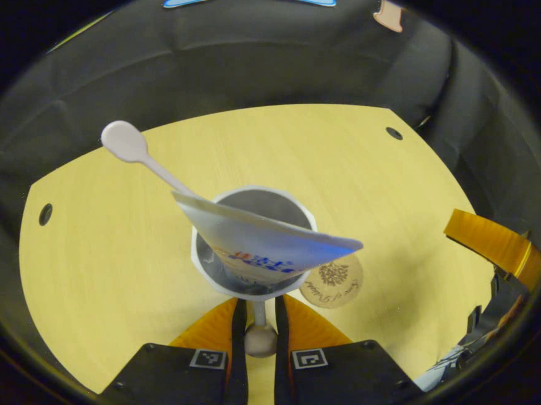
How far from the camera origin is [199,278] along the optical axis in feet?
0.636

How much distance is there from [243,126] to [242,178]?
0.132m

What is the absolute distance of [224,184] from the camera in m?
0.259

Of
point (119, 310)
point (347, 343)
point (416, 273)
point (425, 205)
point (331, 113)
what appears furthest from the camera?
point (331, 113)

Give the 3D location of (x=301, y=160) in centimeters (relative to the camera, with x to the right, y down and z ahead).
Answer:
(4.7, -7.2, 29.2)

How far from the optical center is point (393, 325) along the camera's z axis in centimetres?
17.9

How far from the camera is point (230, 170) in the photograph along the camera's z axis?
0.273 meters

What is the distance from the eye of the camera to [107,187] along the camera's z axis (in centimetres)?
23.5

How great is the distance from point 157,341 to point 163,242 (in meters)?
0.140

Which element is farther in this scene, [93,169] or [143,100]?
[143,100]

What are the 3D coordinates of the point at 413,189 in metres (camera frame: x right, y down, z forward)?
(0.266, -0.032, 0.296)

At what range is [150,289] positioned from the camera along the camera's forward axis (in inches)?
6.93

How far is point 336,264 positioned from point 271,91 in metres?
0.473

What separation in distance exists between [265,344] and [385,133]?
1.524 feet

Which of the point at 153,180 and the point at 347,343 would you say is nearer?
the point at 347,343

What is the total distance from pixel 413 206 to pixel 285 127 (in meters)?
0.275

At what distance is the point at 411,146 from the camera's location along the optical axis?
0.362 meters

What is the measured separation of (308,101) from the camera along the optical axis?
1.633 feet

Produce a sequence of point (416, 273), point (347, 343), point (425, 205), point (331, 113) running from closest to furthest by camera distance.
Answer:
point (347, 343)
point (416, 273)
point (425, 205)
point (331, 113)

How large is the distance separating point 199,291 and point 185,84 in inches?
17.89

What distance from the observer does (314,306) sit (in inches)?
7.46

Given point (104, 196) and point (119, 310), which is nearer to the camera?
point (119, 310)

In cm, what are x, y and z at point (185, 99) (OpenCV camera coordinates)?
(-19.0, -27.8, 37.0)
